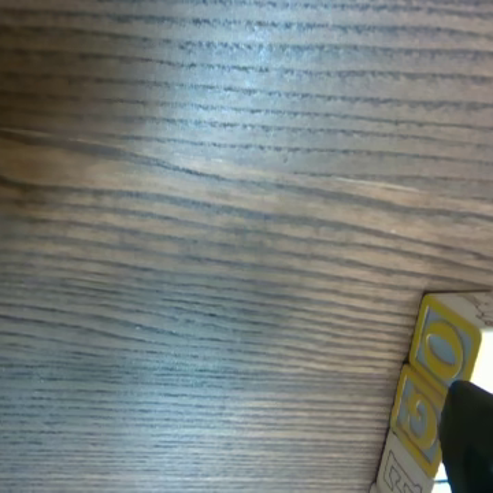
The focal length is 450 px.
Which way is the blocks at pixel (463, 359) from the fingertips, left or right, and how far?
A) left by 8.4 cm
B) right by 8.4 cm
B)
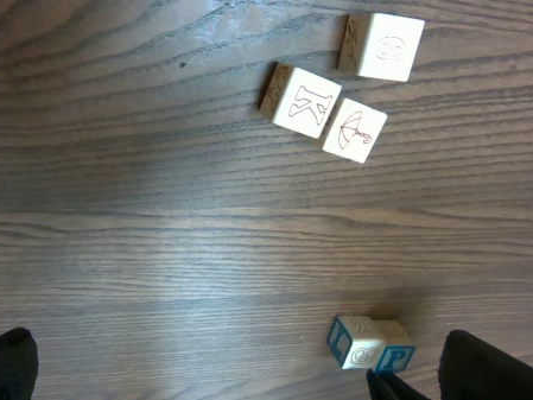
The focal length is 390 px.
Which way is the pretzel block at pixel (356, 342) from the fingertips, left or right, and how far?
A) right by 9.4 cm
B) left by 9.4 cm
A)
